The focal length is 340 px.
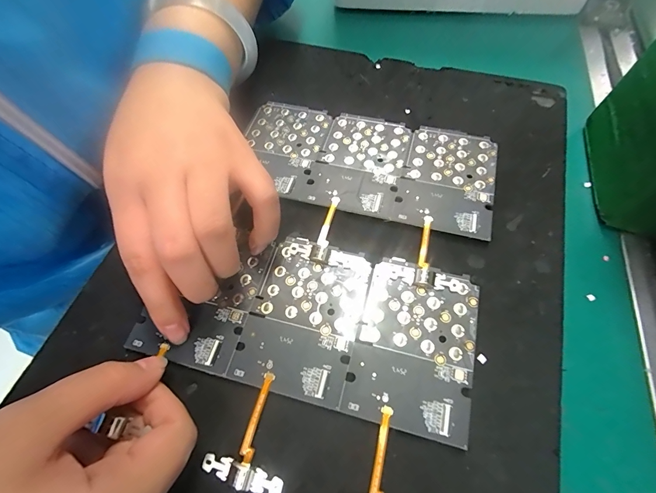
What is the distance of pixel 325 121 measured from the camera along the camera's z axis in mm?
241

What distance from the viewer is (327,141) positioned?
0.232 m

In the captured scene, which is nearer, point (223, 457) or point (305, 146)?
point (223, 457)

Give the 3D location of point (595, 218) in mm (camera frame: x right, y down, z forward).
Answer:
(161, -17, 204)

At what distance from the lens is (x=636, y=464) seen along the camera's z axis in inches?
5.80

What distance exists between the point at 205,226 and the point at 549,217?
0.190 metres

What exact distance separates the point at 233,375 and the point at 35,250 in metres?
0.135

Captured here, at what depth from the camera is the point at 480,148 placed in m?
0.221

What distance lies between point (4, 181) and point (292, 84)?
0.188m

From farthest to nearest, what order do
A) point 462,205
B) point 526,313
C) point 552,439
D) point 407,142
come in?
point 407,142 → point 462,205 → point 526,313 → point 552,439

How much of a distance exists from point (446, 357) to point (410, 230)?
0.237 feet

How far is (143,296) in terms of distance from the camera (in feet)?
0.510

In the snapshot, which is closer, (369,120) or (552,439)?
(552,439)

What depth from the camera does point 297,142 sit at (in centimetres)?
23.2

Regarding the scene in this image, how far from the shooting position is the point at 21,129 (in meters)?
0.144

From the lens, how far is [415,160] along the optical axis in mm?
220

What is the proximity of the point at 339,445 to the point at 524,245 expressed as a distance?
0.144 m

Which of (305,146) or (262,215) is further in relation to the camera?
(305,146)

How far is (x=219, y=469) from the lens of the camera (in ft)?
0.477

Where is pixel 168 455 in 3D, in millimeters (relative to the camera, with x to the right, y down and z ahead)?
(-59, 77, 125)

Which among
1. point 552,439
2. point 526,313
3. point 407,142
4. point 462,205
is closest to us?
point 552,439

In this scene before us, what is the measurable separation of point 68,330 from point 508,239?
246 mm

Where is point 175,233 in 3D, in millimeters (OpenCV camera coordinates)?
(-63, -5, 141)
